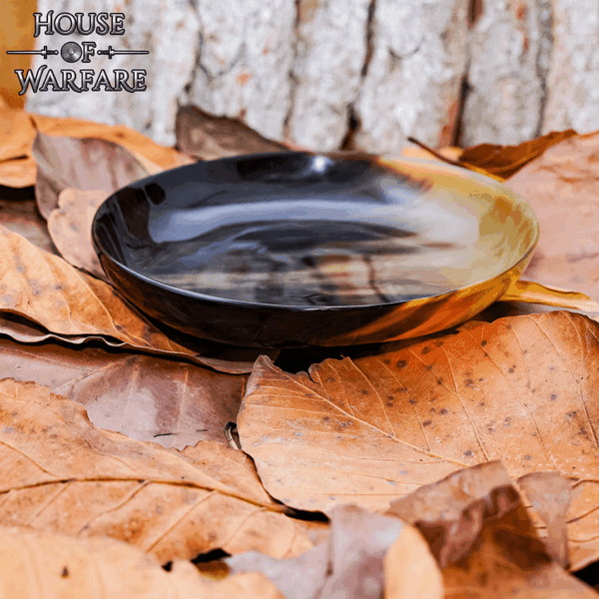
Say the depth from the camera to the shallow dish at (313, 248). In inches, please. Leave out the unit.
11.1

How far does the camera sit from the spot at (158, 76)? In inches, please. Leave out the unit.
15.4

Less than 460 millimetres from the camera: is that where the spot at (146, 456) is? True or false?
True

